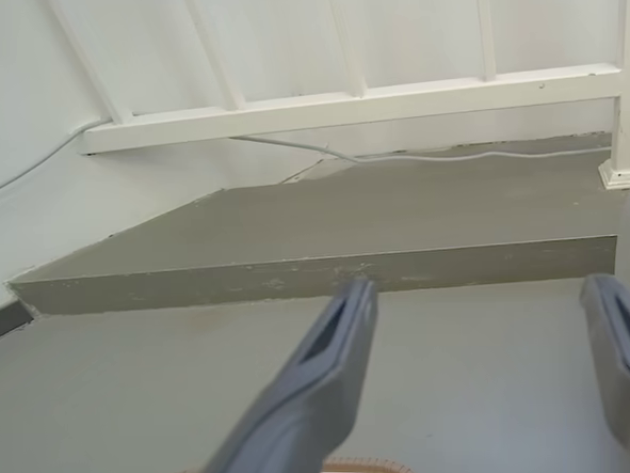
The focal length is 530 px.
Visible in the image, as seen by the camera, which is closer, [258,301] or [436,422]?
[436,422]

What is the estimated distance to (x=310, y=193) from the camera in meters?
0.998

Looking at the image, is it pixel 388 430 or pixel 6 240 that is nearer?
pixel 388 430

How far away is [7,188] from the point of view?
3.125 ft

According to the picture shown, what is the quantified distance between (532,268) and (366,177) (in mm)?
382

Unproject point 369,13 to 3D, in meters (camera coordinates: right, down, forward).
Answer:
(0.094, -0.386, 0.917)

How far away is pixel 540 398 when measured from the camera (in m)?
0.572

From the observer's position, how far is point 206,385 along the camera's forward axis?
77.5 cm

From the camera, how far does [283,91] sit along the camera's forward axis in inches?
40.83

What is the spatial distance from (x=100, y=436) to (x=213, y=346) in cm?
17.7

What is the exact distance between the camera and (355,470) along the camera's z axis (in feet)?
1.416

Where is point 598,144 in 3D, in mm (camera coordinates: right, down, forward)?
(508, -170, 861)

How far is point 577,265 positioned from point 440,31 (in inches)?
18.82

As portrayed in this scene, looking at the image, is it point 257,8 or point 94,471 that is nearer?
point 94,471

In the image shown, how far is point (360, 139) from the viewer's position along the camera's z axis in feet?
3.441

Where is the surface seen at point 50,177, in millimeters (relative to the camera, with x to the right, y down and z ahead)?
(-412, -93, 973)

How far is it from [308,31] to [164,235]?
441mm

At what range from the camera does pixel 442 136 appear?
3.303 feet

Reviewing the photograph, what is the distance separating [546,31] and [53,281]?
929mm

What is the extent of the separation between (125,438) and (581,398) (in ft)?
1.905

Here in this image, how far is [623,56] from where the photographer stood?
0.643 meters
